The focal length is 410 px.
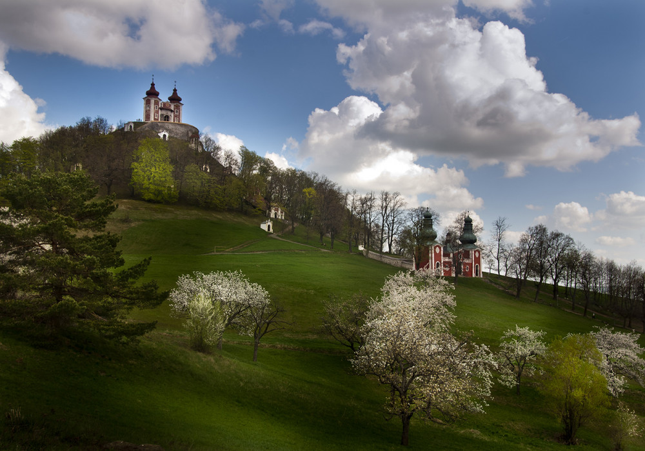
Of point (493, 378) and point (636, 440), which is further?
point (493, 378)

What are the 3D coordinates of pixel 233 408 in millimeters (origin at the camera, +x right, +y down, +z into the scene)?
(-5128, 10592, 23781)

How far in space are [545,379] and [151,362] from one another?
3348 centimetres

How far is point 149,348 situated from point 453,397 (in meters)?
19.7

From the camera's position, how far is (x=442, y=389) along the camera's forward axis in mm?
23078

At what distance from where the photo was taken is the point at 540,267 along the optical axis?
75.0 m

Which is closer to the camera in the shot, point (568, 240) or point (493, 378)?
point (493, 378)

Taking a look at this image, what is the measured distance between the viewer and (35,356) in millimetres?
20656

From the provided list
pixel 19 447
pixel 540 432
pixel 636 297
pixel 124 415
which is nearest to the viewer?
pixel 19 447

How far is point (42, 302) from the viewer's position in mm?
21531

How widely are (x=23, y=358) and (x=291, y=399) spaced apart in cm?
1532

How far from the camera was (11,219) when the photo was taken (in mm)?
22984

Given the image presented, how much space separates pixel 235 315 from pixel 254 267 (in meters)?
26.7

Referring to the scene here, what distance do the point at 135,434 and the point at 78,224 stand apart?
1300 centimetres

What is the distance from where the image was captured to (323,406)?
2742 cm

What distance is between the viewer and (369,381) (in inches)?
1421

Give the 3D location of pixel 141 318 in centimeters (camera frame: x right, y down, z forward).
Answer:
(-1809, 929, 4112)

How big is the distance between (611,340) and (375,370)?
107ft

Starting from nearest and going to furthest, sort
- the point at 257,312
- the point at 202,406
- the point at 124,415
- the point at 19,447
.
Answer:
1. the point at 19,447
2. the point at 124,415
3. the point at 202,406
4. the point at 257,312

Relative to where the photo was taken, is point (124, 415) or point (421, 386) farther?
point (421, 386)

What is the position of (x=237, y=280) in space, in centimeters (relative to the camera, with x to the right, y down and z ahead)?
(-833, 545, 4038)

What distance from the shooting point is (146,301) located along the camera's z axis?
2522cm

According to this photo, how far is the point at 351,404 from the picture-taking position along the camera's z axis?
29109 mm
